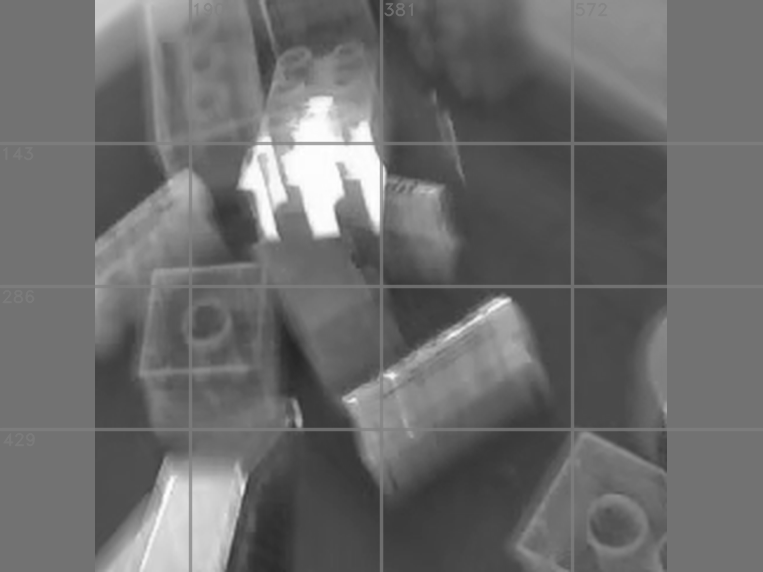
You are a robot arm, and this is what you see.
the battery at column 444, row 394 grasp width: 23 mm
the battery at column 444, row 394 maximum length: 45 mm
